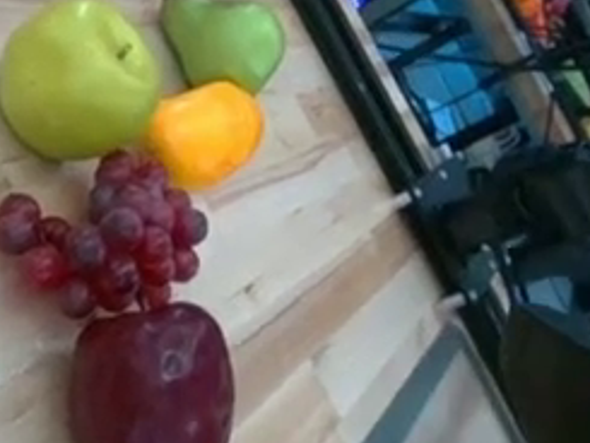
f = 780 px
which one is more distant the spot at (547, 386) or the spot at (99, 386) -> spot at (99, 386)
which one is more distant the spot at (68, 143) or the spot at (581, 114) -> spot at (581, 114)
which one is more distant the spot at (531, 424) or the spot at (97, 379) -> spot at (97, 379)
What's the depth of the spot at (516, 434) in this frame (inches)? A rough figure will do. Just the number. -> 30
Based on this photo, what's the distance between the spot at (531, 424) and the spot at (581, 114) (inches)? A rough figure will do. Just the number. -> 83
